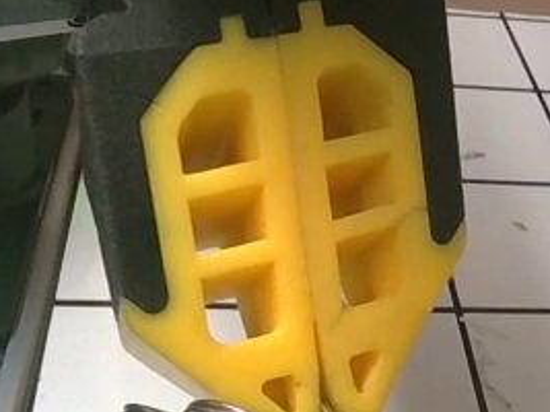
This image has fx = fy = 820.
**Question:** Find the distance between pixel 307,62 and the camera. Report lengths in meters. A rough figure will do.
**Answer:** 0.11 meters.

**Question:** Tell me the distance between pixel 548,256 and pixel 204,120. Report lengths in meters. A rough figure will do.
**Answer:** 0.37 meters.

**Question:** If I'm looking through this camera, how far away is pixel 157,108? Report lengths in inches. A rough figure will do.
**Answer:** 4 inches.

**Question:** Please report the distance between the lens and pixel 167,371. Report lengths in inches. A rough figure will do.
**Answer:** 5 inches.

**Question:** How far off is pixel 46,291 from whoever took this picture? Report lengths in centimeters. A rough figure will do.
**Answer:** 40 centimeters.

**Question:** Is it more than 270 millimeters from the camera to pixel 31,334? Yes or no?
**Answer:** Yes.

